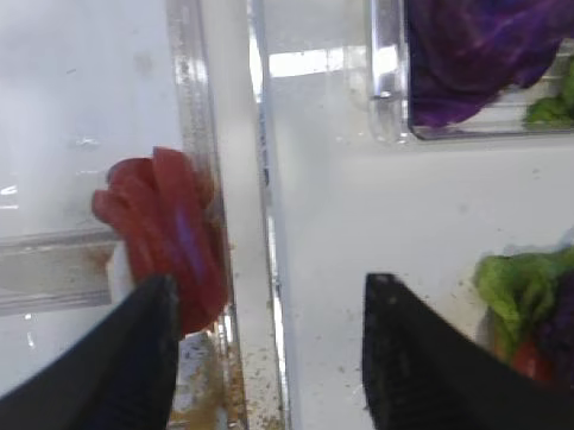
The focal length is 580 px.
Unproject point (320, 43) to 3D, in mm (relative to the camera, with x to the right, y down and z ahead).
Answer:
(16, -84, 282)

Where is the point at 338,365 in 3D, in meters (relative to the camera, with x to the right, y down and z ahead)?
(0.026, 0.076, 0.304)

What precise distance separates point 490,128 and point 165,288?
0.23 metres

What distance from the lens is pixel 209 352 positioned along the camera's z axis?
0.970ft

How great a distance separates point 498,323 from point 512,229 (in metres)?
0.05

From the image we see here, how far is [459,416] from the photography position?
0.07 m

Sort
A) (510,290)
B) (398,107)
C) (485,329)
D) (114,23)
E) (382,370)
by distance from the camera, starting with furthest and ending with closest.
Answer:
(485,329)
(510,290)
(114,23)
(398,107)
(382,370)

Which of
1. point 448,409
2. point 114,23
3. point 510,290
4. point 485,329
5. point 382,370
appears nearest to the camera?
point 448,409

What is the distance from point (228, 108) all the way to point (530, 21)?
0.14 m

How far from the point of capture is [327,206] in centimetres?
29.3

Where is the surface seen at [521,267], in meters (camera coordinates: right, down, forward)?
(0.116, 0.026, 0.296)

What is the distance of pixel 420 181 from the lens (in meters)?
0.30

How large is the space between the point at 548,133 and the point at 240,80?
0.526 feet

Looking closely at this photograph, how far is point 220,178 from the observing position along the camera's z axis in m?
0.28

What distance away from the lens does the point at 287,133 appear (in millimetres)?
285

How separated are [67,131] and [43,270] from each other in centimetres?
6.8

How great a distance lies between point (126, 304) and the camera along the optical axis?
0.10 meters

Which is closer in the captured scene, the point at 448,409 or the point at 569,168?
the point at 448,409

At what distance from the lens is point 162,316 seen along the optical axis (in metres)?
0.10

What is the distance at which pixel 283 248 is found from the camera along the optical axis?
0.29m

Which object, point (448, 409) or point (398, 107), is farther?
point (398, 107)

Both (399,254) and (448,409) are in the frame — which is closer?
(448,409)

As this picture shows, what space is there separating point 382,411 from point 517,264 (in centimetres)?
21.5
